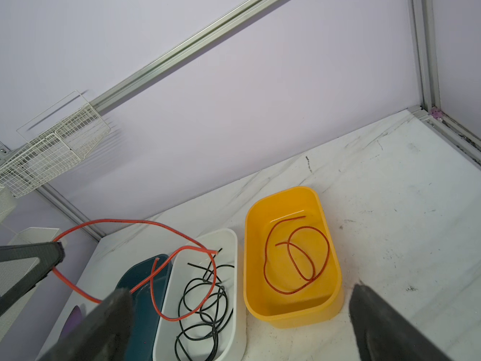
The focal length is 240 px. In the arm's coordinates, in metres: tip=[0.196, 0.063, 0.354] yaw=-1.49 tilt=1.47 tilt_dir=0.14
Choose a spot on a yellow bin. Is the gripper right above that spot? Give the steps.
Yellow bin: at (304, 312)
Spot straight below the gripper: below the picture
Offset right in the picture ≈ -0.050 m
Offset up in the picture ≈ 0.125 m
Picture right, in the arm's axes = (cos(yaw), sin(yaw)) = (cos(-1.49), sin(-1.49)) = (0.081, -0.997)
Picture up, in the arm's axes = (-sin(yaw), cos(yaw)) = (0.997, 0.081)
Move = offset right * picture right + offset up * picture up = -0.050 * (0.081, -0.997) + 0.125 * (0.997, 0.081) = (0.121, 0.060) m
Target = tip + move = (0.196, 0.063) + (0.121, 0.060) = (0.317, 0.123) m
Length of the move = sqrt(0.121^2 + 0.060^2) = 0.135 m
Lined up (within 0.02 m)? 0.135 >= 0.02, so no
